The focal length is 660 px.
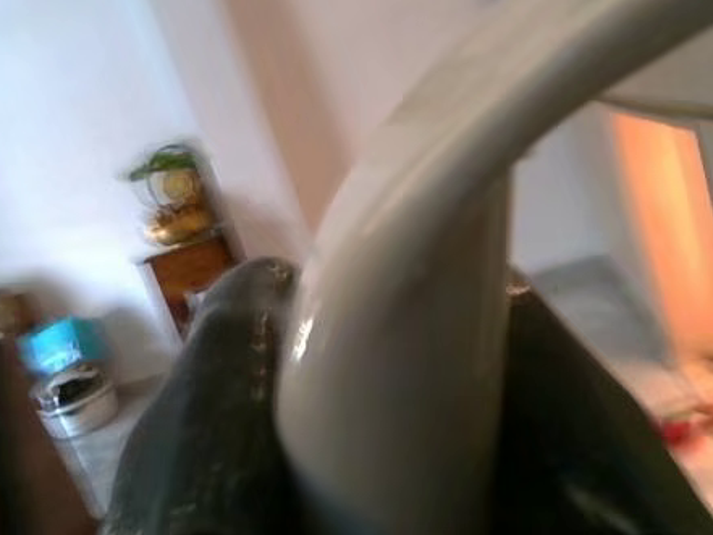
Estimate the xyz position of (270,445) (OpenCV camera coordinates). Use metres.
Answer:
(-0.009, 0.018, 0.065)

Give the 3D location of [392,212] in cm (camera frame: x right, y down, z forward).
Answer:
(0.4, -0.6, 7.8)

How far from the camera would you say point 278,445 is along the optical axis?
0.066 m

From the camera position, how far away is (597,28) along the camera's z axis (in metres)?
0.070

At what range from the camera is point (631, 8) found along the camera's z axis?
0.069 metres

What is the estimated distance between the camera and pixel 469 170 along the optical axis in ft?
0.250

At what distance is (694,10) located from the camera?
6.9 centimetres

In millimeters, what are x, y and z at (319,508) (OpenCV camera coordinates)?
(-4, 24, 66)

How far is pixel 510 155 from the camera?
0.253 ft

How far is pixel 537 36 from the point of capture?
7.3cm

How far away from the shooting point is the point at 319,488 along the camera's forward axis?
2.58 inches

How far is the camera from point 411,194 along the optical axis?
0.254 feet
